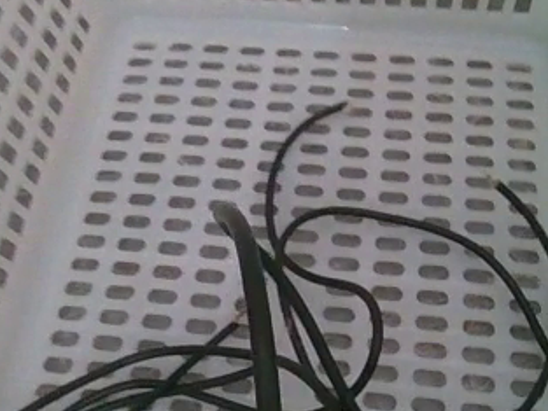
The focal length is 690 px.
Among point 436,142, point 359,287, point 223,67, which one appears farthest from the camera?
point 223,67

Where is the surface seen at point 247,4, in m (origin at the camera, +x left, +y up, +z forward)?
(0.011, 0.086, 0.297)

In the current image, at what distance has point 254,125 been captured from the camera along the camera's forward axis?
277 mm

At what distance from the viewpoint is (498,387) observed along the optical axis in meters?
0.22

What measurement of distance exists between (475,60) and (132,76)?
0.14 m

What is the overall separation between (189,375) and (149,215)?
0.210 ft

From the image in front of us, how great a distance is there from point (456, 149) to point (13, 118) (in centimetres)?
16.4

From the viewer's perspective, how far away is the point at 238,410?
0.720ft

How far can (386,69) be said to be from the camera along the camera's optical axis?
28.6cm

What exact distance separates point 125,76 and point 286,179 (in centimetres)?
8.7

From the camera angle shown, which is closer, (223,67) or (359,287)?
(359,287)

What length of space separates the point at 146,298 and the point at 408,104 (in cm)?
12.8

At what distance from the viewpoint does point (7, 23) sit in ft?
0.80

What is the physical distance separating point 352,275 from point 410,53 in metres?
0.10

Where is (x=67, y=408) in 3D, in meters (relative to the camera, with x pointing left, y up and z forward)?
(0.069, -0.068, 0.227)

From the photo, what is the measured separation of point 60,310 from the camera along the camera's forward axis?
0.806 feet

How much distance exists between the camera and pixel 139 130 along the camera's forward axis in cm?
28.0

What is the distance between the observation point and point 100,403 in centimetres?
22.7

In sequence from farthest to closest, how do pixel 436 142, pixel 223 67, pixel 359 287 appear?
pixel 223 67
pixel 436 142
pixel 359 287

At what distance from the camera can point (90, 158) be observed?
275 millimetres

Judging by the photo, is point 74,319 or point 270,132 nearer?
point 74,319

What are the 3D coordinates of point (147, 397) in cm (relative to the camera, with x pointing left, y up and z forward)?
(4.1, -6.3, 22.3)

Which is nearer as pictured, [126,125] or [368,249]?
[368,249]
